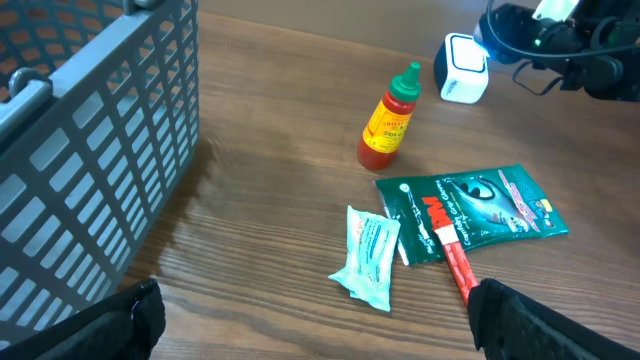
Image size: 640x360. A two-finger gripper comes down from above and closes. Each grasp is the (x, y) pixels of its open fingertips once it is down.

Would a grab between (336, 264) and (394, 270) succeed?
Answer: Yes

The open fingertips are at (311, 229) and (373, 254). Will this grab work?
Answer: No

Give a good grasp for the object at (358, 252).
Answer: [[334, 249], [396, 267]]

